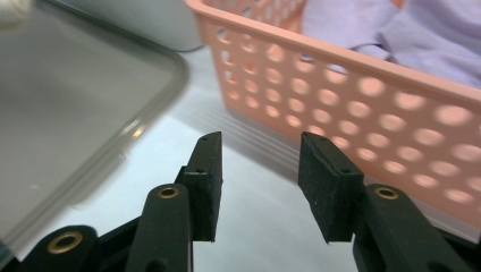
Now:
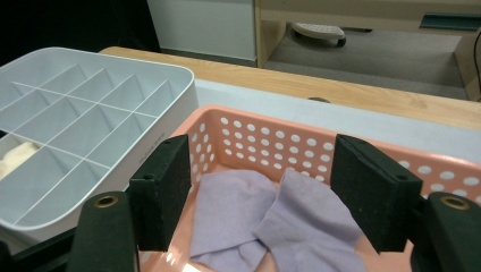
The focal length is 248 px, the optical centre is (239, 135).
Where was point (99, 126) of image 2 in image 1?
out of view
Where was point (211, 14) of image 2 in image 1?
out of view
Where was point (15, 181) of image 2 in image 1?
out of view
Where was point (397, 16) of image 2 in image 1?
out of view
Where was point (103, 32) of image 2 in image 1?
out of view
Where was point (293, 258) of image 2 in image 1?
[419, 64]
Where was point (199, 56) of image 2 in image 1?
out of view
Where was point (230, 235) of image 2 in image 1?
[347, 39]
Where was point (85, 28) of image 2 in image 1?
out of view
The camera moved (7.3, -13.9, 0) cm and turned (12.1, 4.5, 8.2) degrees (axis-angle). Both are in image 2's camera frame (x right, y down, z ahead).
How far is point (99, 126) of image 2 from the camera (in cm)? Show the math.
Match in image 1: out of view, so can't triangulate
Depth by eye ≈ 33.2 cm
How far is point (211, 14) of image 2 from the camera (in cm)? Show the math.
Match in image 1: out of view, so can't triangulate
Depth by eye ≈ 141.1 cm
